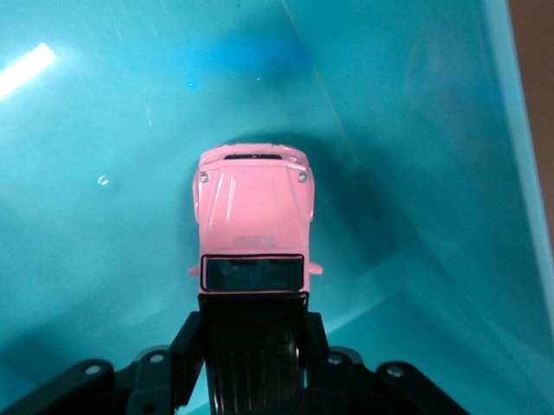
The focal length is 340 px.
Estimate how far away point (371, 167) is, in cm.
17.2
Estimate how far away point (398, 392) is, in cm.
9.7
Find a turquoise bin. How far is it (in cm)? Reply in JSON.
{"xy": [399, 95], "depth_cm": 11.2}
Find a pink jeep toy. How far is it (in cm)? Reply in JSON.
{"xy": [253, 189], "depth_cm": 14.6}
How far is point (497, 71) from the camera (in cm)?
7.5
